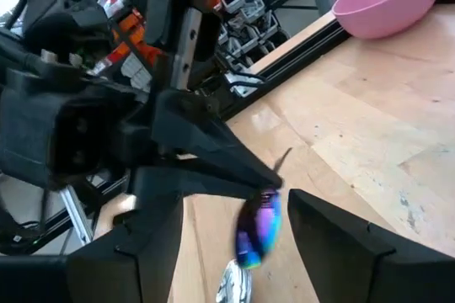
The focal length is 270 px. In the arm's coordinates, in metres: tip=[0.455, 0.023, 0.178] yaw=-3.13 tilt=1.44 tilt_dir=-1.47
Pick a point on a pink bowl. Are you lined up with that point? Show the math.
Pink bowl: at (372, 19)
Where the gripper would land if lowered vertically: (265, 235)
Offset right in the picture ≈ 0.218 m
Offset up in the picture ≈ 0.371 m
Picture right, in the arm's axes = (cos(yaw), sin(yaw)) = (cos(-3.13), sin(-3.13)) = (-1.000, -0.012)
Picture up, in the arm's axes = (-sin(yaw), cos(yaw)) = (0.012, -1.000)
Move = offset right × picture right + offset up × picture up = 0.218 × (-1.000, -0.012) + 0.371 × (0.012, -1.000) = (-0.214, -0.374) m
New position = tip + move = (0.455, 0.023) + (-0.214, -0.374) = (0.241, -0.351) m
Distance to move = √((-0.214)² + (-0.374)²) = 0.431 m
Lined up (within 0.02 m)? 0.431 ≥ 0.02, so no
